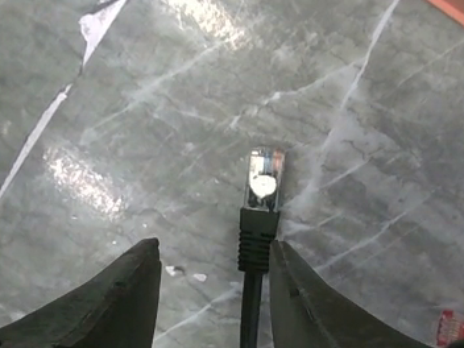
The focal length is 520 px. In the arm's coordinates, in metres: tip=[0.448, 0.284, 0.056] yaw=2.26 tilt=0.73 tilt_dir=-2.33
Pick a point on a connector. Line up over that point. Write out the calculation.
Connector: at (260, 212)
Going straight down, the gripper lands at: (228, 225)
Gap right in the picture ≈ 0.012 m
Gap up in the picture ≈ 0.007 m
Picture right, in the arm's axes = (cos(yaw), sin(yaw)) = (cos(2.26), sin(2.26)) = (-0.636, 0.772)
Picture up, in the arm's axes = (-sin(yaw), cos(yaw)) = (-0.772, -0.636)
Move = gap right × picture right + gap up × picture up = 0.012 × (-0.636, 0.772) + 0.007 × (-0.772, -0.636) = (-0.013, 0.005) m
Target = tip + move = (0.448, 0.284) + (-0.013, 0.005) = (0.435, 0.289) m
Length of the move = √((-0.013)² + 0.005²) = 0.014 m
Already lined up (within 0.02 m)? 0.014 < 0.02, so yes
